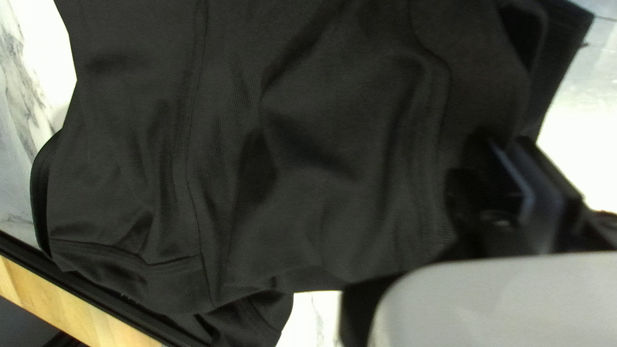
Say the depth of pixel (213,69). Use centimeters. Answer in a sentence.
In camera coordinates, pixel (213,69) has a depth of 20.4 cm.
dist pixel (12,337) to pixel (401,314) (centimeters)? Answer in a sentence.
In the real scene, pixel (12,337) and pixel (401,314) are separated by 78.9 cm, point to point.
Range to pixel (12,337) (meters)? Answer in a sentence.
Pixel (12,337) appears at a camera distance of 0.666 m.
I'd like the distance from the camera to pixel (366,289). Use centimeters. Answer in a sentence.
Seen from the camera, pixel (366,289) lies at a depth of 9.8 cm.
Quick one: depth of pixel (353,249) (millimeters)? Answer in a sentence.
Pixel (353,249) has a depth from the camera of 199 mm.
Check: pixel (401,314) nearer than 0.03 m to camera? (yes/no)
no
